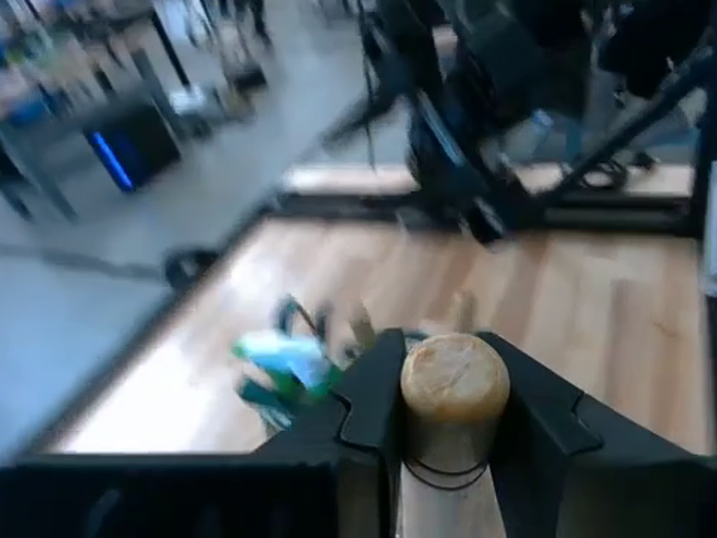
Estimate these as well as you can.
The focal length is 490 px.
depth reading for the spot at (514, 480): 7.2 cm
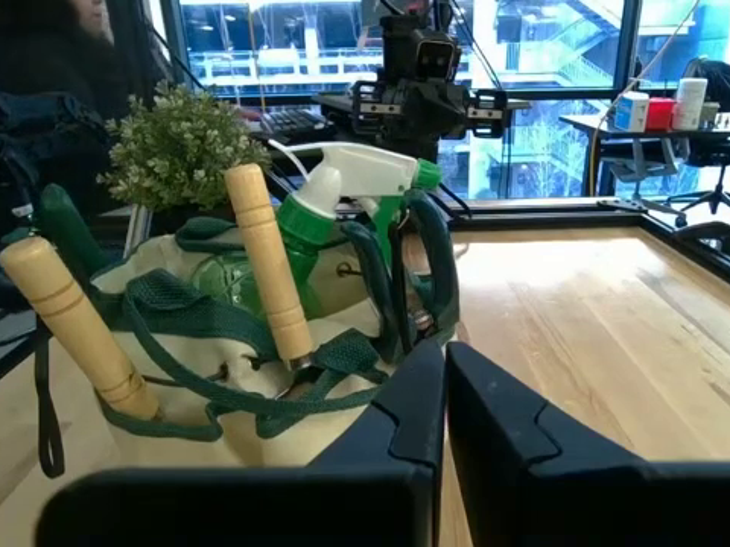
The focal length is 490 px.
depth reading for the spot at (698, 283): 53.3 cm
